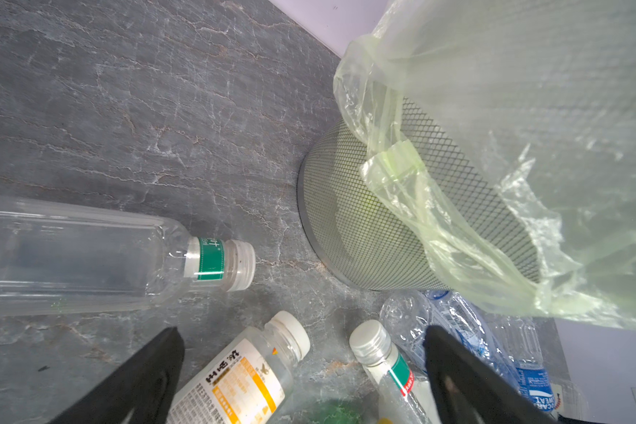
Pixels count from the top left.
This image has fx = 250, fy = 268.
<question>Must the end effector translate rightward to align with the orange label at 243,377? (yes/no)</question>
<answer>no</answer>
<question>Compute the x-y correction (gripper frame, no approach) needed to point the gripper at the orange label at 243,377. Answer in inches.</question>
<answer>left: 1.4 and down: 3.5</answer>
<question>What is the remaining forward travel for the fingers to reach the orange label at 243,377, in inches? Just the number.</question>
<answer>1.6</answer>
